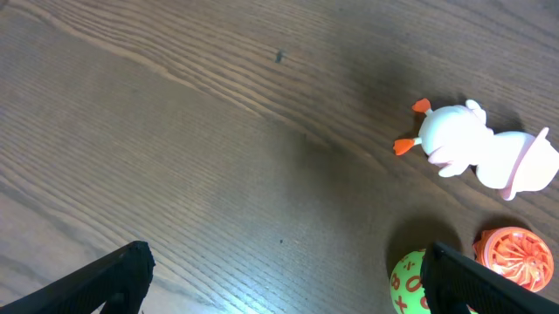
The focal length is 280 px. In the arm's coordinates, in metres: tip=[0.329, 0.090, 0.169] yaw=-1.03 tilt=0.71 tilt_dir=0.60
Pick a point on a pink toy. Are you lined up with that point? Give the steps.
Pink toy: at (515, 157)
Where the gripper would land if it went straight down: (290, 240)
Error right in the image ≈ 0.183 m
Error up in the image ≈ 0.066 m
Image right, in the arm's axes = (cos(yaw), sin(yaw)) = (cos(-1.03), sin(-1.03)) = (0.515, -0.857)
Image up, in the arm's axes = (-sin(yaw), cos(yaw)) = (0.857, 0.515)
Move = error right × image right + error up × image up = 0.183 × (0.515, -0.857) + 0.066 × (0.857, 0.515) = (0.151, -0.123) m
Target = tip + move = (0.329, 0.090) + (0.151, -0.123) = (0.480, -0.033) m
Distance to move = √(0.151² + (-0.123)²) = 0.195 m
Lined up (within 0.02 m)? 0.195 ≥ 0.02, so no
